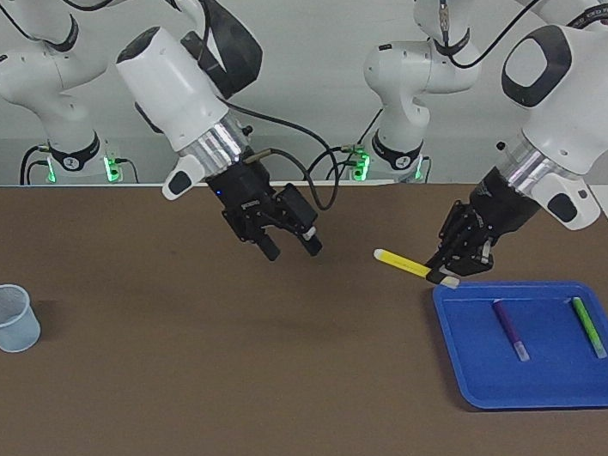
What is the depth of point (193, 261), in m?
1.109
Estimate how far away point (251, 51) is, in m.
0.687
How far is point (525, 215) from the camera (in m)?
0.633
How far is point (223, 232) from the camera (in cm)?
115.9
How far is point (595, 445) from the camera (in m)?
0.895
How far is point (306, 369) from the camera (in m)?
0.968
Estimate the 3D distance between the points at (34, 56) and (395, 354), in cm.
92.9
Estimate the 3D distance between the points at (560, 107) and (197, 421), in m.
0.687
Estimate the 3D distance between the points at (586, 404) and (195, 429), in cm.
68.5
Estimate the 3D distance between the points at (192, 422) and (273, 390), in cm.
15.3
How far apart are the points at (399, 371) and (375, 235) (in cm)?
33.1
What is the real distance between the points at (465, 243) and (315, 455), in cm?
42.3
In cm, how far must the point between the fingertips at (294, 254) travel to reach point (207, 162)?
19.0
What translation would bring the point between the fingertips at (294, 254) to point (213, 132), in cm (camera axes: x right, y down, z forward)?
-11.1, -14.0, -11.8
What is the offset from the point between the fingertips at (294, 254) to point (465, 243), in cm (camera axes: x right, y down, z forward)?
21.6, -1.0, -6.8
